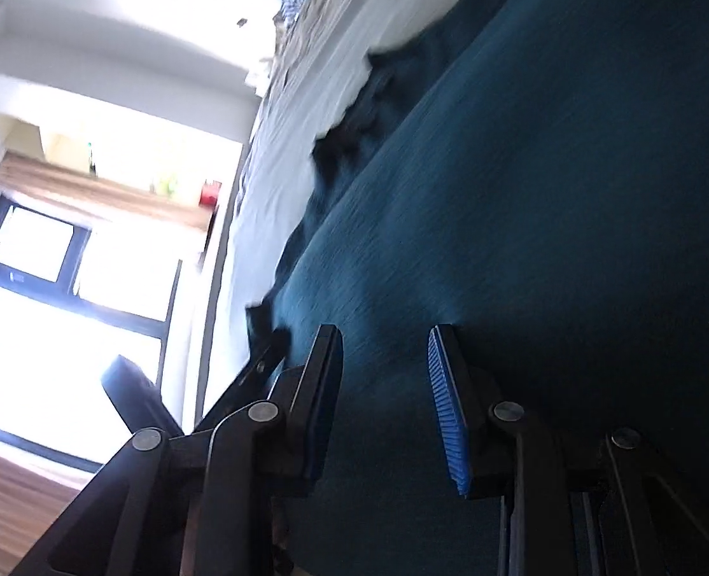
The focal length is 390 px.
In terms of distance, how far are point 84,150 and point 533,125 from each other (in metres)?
2.892

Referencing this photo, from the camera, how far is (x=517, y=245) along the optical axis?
116 millimetres

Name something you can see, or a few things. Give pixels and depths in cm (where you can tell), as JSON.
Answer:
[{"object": "bright window", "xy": [59, 310]}, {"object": "sweater", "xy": [651, 145], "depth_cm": 7.6}]

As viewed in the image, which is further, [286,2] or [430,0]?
[286,2]

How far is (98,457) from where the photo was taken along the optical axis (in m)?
1.857

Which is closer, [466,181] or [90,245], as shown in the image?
[466,181]

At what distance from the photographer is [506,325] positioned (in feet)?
0.380

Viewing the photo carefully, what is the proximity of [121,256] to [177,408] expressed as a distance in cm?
110.7

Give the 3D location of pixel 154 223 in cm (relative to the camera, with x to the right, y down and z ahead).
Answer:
(-134.1, -39.1, 236.4)

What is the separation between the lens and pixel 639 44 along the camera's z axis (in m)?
0.075

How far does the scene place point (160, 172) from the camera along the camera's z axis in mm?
2364

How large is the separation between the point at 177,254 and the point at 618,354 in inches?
111.58

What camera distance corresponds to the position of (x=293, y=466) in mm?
70

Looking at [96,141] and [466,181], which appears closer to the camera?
[466,181]

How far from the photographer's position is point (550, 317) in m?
0.102

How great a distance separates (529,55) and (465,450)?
131mm

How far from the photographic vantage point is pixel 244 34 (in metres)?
1.843

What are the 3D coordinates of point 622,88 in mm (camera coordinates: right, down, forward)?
(78, -56, 84)
